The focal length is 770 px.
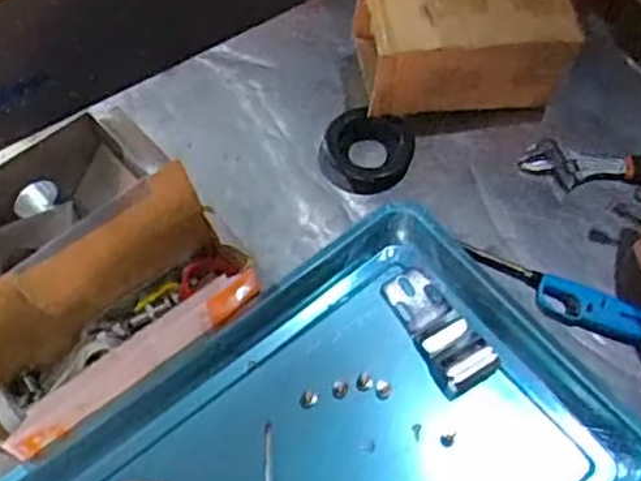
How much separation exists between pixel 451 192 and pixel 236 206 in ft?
0.86

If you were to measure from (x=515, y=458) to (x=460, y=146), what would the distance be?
38.8 centimetres

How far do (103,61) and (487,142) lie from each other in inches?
22.28

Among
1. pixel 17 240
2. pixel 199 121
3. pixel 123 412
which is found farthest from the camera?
pixel 199 121

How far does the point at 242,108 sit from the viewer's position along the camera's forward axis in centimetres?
101.0

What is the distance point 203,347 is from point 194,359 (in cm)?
1.5

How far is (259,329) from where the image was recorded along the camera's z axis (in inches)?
32.20

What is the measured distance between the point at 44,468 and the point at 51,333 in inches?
5.15

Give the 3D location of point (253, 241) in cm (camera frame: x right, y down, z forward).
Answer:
(-7.8, 0.1, 88.7)

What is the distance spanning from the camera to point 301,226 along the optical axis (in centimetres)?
91.1

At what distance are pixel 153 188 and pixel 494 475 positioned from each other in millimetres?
442

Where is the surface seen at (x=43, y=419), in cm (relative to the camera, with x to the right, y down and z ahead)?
(-25.9, 16.7, 71.8)

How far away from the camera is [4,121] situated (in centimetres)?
109.8

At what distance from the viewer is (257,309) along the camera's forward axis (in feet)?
2.68

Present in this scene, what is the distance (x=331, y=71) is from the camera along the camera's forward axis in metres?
1.03

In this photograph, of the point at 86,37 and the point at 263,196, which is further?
the point at 86,37

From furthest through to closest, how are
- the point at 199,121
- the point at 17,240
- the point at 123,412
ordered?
the point at 199,121 → the point at 17,240 → the point at 123,412

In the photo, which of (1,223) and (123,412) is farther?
(1,223)

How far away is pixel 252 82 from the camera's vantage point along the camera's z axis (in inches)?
40.57

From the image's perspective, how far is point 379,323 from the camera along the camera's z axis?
84.6cm

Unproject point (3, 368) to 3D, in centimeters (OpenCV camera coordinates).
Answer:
(-31.2, 12.5, 75.1)

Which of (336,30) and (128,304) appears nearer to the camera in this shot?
(128,304)

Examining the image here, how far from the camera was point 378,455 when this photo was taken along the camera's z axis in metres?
0.78
